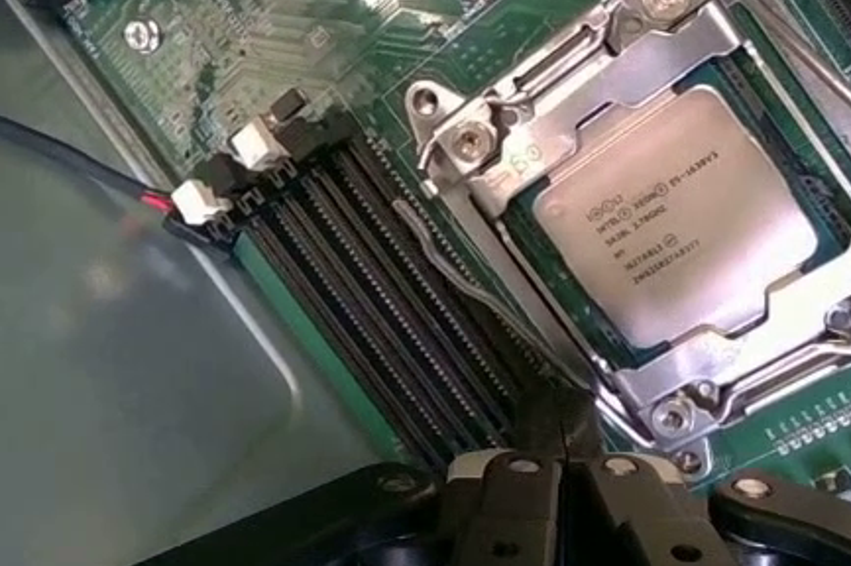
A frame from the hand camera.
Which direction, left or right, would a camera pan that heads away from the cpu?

Left.

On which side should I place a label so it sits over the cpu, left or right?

Right.

